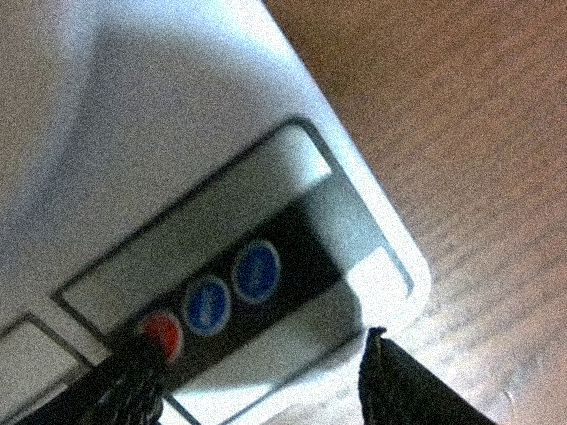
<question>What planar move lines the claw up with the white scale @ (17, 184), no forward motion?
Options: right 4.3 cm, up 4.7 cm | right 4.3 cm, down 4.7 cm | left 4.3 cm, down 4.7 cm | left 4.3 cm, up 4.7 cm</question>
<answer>left 4.3 cm, up 4.7 cm</answer>
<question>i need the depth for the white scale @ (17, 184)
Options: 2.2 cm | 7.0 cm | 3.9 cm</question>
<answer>7.0 cm</answer>
